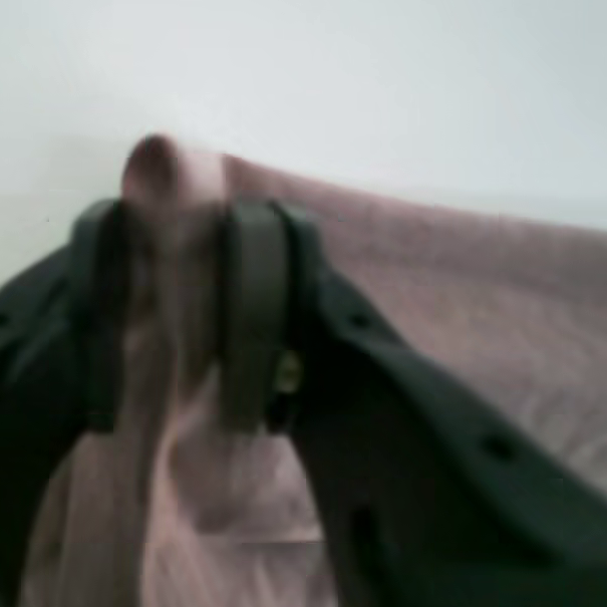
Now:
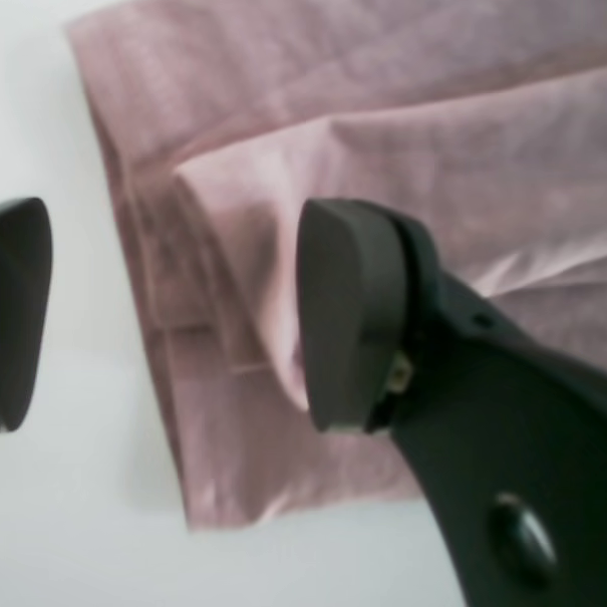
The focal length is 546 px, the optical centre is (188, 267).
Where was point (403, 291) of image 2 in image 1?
on the gripper
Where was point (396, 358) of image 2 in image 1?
on the gripper
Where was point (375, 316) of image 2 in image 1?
on the gripper
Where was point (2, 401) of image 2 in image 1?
on the gripper
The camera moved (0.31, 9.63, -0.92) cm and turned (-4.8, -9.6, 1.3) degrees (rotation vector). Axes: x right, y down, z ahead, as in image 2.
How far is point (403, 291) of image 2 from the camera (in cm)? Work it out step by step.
In image 1: it moves with the camera, so can't triangulate
Depth by eye ≈ 8.1 cm
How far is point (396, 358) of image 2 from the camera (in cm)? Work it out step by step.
In image 1: it moves with the camera, so can't triangulate
Depth by eye ≈ 8.2 cm
